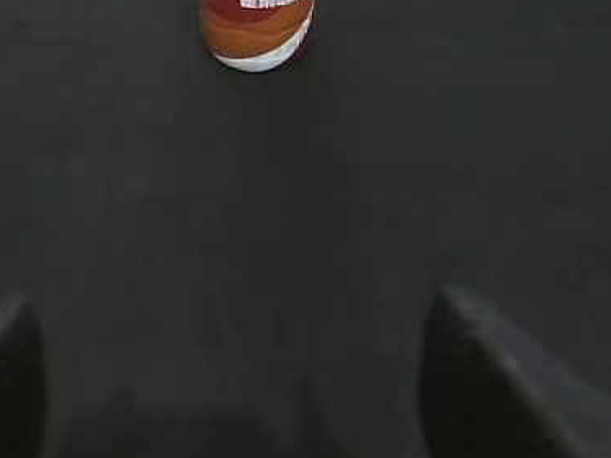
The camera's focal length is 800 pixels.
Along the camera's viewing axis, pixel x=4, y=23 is 37 cm out.
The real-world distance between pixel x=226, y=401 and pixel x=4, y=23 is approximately 22 cm.
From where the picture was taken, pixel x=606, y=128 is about 36 cm away.
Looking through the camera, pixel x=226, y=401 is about 28 cm away.
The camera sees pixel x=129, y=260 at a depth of 30 cm.
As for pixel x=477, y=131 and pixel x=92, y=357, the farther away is pixel x=477, y=131.
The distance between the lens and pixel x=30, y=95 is 35 cm.
